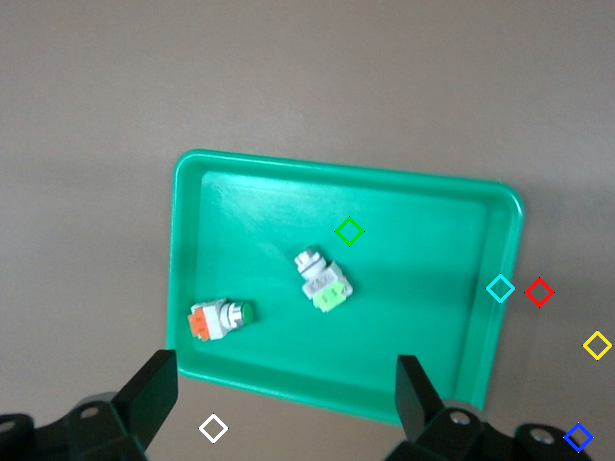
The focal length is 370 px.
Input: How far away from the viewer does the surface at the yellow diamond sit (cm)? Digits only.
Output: 35.4
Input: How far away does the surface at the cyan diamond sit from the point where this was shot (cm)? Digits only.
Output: 33.9
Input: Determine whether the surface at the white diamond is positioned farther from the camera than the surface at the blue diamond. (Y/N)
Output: Y
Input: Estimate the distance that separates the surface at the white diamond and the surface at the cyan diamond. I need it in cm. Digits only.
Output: 36.2
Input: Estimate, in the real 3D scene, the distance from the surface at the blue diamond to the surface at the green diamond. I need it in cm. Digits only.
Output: 30.8
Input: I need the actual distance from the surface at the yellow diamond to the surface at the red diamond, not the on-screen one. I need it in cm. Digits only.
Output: 7.4
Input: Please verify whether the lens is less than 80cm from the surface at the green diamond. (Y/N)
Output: Y
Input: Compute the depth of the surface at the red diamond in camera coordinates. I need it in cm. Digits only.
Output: 35.6
